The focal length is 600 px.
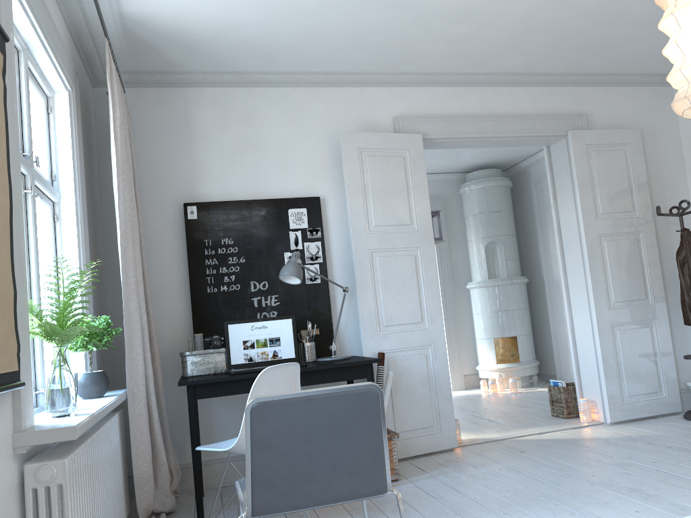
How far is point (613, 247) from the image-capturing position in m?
4.80

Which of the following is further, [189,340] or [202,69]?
[202,69]

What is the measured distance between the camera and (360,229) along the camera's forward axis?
13.9 ft

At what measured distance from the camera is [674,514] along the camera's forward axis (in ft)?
8.70

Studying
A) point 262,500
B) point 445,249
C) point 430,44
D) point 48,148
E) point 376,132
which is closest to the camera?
point 262,500

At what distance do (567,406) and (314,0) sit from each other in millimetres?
3783

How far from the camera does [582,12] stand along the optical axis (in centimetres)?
386

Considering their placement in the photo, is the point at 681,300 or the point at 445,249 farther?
the point at 445,249

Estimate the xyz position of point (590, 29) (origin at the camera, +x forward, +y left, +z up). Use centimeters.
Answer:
(411, -168, 165)

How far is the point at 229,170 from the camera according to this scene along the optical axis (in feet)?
13.8

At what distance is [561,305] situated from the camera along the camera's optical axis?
7.14 metres

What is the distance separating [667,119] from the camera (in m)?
5.16

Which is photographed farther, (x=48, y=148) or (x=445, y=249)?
(x=445, y=249)

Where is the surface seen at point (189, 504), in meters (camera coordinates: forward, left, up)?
(3.59, 0.93, -1.41)

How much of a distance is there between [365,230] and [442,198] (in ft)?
12.6

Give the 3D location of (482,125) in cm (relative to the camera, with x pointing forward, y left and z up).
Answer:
(469, -108, 114)

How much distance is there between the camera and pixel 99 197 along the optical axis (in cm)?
398

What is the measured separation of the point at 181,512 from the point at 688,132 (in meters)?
4.92

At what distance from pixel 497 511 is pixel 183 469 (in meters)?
2.06

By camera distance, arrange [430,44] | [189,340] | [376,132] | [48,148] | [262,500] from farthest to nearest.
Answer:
[376,132]
[430,44]
[189,340]
[48,148]
[262,500]

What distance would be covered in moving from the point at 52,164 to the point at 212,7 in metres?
1.23

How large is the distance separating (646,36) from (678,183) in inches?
55.7

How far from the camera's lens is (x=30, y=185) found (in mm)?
2567
